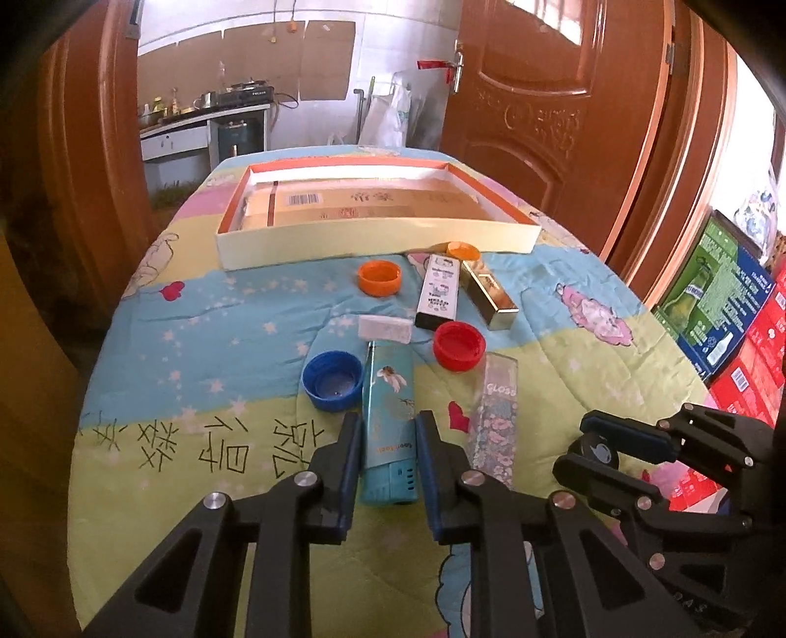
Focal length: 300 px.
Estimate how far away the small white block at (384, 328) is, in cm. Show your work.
Actual size ≈ 3.1 cm
Edges: (358, 327), (412, 331)
Size in pixels = sqrt((412 - 358)^2 + (331 - 327)^2) = 54 px
Depth = focal length * actual size / size in pixels = 300 * 3.1 / 54 = 17.2 cm
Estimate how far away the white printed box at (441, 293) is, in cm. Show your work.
Actual size ≈ 2.5 cm
Edges: (421, 290), (458, 297)
Size in pixels = sqrt((458 - 421)^2 + (297 - 290)^2) = 38 px
Depth = focal length * actual size / size in pixels = 300 * 2.5 / 38 = 19.7 cm
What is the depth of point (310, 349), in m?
0.167
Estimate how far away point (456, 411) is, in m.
0.151
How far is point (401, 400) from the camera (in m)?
0.125
